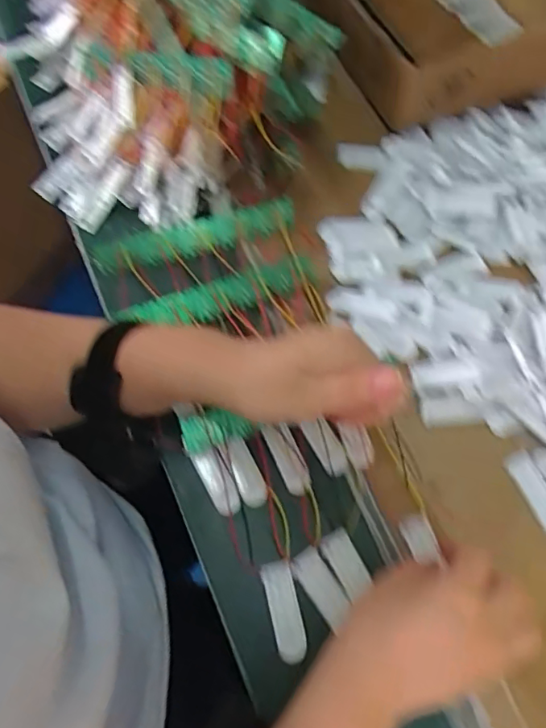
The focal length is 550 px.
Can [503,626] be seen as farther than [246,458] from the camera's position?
No

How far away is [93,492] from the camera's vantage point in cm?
46.1

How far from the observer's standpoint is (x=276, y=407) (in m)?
0.325

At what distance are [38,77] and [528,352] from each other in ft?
1.774

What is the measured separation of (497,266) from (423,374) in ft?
0.441

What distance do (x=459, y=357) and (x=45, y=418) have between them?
0.319m

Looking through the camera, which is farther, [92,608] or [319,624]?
[319,624]

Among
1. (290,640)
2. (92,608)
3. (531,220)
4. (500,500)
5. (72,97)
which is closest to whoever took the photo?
(92,608)

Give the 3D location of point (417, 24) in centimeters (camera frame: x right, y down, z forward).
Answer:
(16.2, -38.0, 61.3)

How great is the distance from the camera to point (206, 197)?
47.7 centimetres

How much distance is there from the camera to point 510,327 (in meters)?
0.452

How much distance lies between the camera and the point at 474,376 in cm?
43.0

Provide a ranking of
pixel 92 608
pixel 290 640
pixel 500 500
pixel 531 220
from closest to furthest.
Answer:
pixel 92 608 < pixel 290 640 < pixel 500 500 < pixel 531 220

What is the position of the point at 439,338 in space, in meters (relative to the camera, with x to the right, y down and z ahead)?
(0.136, -0.021, 0.449)

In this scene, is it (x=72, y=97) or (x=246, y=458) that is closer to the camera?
(x=246, y=458)

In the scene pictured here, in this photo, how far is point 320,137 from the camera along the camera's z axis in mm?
532

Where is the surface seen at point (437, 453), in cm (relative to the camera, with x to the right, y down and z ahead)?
(12.7, 6.9, 42.4)

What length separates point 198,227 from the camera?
490mm

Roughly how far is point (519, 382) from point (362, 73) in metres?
0.340

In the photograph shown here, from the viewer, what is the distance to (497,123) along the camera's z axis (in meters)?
0.538

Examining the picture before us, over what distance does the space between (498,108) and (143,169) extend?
0.357m

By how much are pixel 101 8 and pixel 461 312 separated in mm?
463

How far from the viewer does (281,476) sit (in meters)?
0.412
